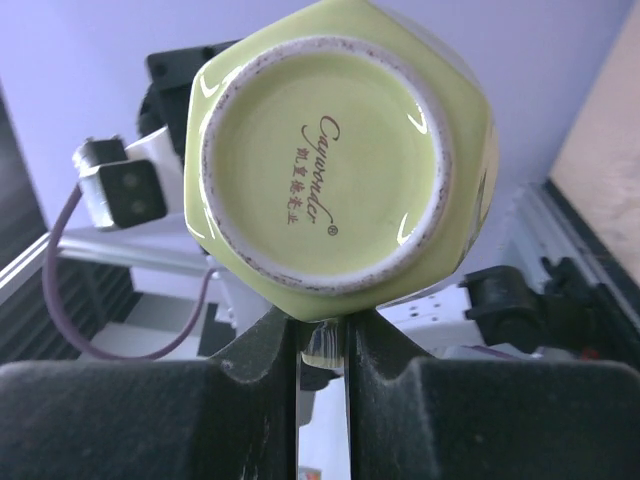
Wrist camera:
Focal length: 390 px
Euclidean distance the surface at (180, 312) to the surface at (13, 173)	67.0 inches.
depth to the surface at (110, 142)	9.8 inches.
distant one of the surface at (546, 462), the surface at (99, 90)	The surface at (99, 90).
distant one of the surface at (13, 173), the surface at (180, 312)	The surface at (180, 312).
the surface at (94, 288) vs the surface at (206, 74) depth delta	120.6 inches.
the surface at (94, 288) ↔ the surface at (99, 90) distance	117.6 inches.
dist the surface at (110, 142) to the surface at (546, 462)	11.1 inches.
